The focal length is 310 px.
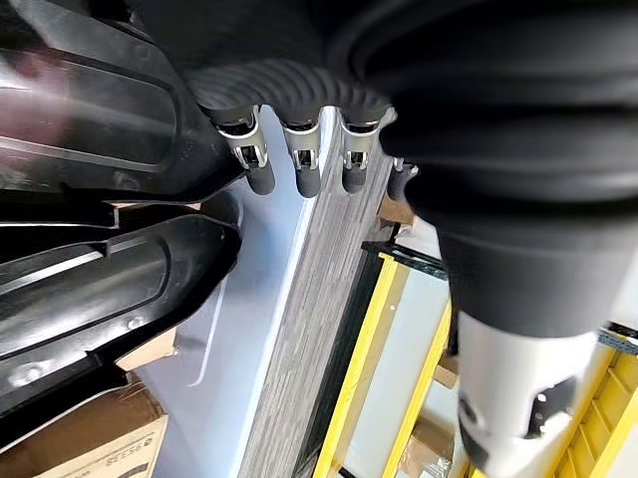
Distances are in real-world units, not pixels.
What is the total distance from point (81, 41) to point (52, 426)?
1.070ft

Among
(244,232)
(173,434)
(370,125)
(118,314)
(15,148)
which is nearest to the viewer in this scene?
(370,125)

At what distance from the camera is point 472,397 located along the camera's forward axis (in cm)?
6.8

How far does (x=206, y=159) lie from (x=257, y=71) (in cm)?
28.5

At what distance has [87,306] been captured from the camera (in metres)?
0.283

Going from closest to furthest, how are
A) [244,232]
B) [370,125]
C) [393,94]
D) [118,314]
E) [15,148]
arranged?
[393,94]
[370,125]
[15,148]
[118,314]
[244,232]

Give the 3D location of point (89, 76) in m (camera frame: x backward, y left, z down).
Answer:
(-0.236, 0.180, -0.138)

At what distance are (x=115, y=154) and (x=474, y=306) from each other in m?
0.309

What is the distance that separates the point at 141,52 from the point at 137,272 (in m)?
0.195

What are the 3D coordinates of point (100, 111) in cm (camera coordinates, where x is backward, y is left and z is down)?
(-24.9, 18.0, -11.7)

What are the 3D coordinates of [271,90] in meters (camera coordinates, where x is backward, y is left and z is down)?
(-0.086, 0.015, -0.046)

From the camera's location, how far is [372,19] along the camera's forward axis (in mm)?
51

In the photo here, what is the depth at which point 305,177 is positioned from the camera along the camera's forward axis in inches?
6.71

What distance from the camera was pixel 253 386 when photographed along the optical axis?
374mm

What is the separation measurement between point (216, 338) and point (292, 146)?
0.314 metres

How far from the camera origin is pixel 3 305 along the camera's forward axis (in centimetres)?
23.4

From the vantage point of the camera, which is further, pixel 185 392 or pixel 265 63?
pixel 185 392

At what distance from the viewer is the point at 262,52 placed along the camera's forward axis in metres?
0.072

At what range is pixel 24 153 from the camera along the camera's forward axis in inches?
8.74

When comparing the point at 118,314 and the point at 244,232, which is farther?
the point at 244,232

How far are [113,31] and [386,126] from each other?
285 mm

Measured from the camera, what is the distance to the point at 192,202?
0.317 m
